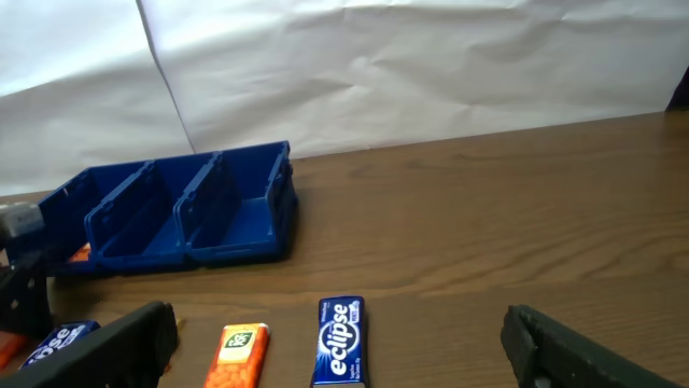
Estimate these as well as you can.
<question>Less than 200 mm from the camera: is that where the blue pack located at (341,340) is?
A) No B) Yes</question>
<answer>A</answer>
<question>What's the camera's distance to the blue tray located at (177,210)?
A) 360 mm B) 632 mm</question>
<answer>A</answer>
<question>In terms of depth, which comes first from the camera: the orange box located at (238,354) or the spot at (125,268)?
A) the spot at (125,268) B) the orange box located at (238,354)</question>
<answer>B</answer>
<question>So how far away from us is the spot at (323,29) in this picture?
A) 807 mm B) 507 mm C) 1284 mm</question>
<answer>B</answer>
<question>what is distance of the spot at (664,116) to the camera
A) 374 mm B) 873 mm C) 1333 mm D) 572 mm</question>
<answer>D</answer>
